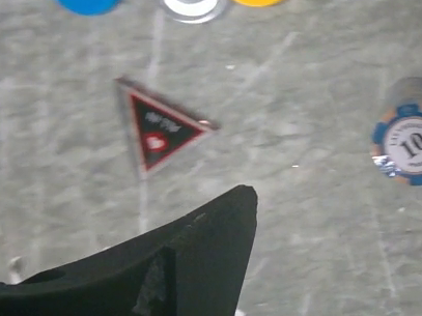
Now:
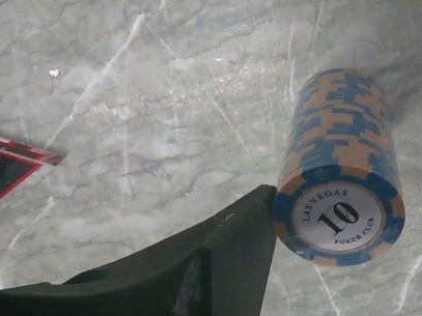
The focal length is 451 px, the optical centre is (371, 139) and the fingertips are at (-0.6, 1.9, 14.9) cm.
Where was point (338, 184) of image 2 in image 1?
[416, 118]
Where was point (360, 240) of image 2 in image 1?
out of view
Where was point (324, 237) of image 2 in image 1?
[403, 160]
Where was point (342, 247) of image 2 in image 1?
[414, 169]
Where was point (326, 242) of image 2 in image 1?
[404, 164]
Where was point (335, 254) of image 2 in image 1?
[409, 174]
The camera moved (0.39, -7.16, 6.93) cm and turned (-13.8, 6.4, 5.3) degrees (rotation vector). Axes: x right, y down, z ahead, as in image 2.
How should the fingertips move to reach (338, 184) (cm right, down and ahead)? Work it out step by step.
Same point in image 1: (416, 118)
Lens distortion: small
Corrected for the turn = (416, 118) rotated by (13.8, -6.4, -5.3) degrees = (359, 4)
Disparity in y = 4 − 184 = -180 px
Pixels from centre = 4 − 139 = -135 px
Depth = (focal length × move down − pixels from centre × move ahead) ÷ disparity = (451 × (-7.16) − (-135) × 6.93) ÷ (-180) = (-3229.16 − (-935.55)) ÷ (-180) = -2293.61 ÷ (-180) = 12.7 cm
Right of the camera = (x − centre x) × depth ÷ focal length = (338 − 371) × 12.7 ÷ 451 = -0.9 cm
Down from the camera = (y − centre y) × depth ÷ focal length = (184 − 139) × 12.7 ÷ 451 = 1.3 cm
Offset = (right, down, depth) − fingertips = (-0.9, 1.3, 12.7) − (-0.6, 1.9, 14.9) = (-0.3, -0.6, -2.2) cm
Between the fingers? no
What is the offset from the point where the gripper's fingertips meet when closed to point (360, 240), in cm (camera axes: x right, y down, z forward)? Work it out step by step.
Same point in image 1: out of view, so can't triangulate
Estimated depth ≈ 13.9 cm
Right of the camera = (x − centre x) × depth ÷ focal length = (360 − 371) × 13.9 ÷ 451 = -0.3 cm
Down from the camera = (y − centre y) × depth ÷ focal length = (240 − 139) × 13.9 ÷ 451 = 3.1 cm
Offset = (right, down, depth) − fingertips = (-0.3, 3.1, 13.9) − (-0.6, 1.9, 14.9) = (0.3, 1.2, -1.0) cm
Between the fingers? yes
